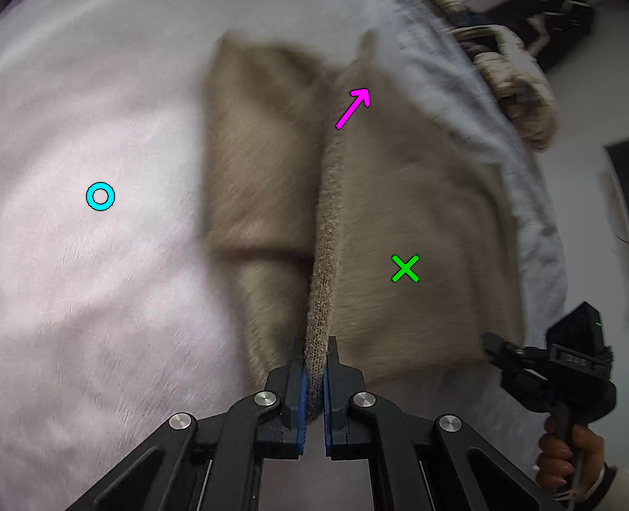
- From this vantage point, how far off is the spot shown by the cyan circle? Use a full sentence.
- The distance from the camera to the spot shown by the cyan circle is 10.5 cm.
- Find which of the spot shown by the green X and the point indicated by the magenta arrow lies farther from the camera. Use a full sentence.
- Checking the spot shown by the green X against the point indicated by the magenta arrow, the farther from the camera turns out to be the point indicated by the magenta arrow.
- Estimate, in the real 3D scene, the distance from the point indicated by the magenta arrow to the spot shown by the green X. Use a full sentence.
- The distance from the point indicated by the magenta arrow to the spot shown by the green X is 16.9 cm.
